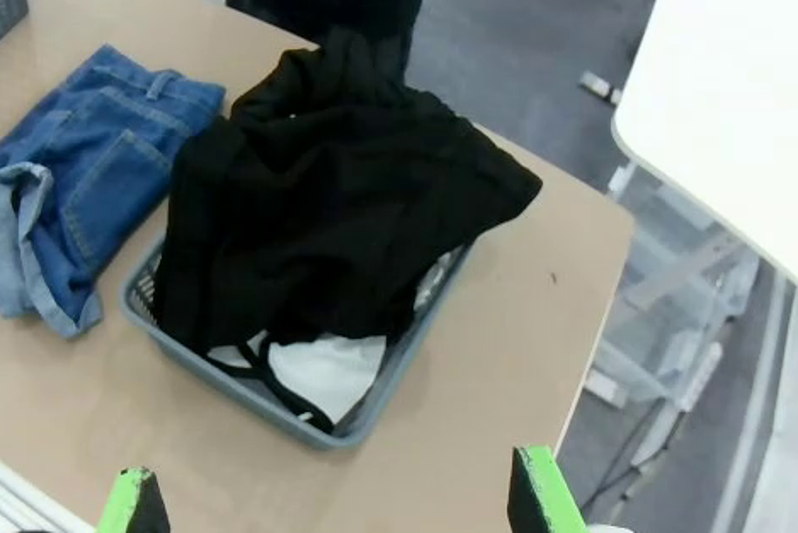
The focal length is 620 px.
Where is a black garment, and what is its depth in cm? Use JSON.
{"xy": [315, 205], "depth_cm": 49.5}
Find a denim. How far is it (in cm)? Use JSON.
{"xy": [77, 176], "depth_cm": 55.7}
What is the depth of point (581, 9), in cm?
213.0
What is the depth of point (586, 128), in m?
1.897
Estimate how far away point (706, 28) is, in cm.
91.5
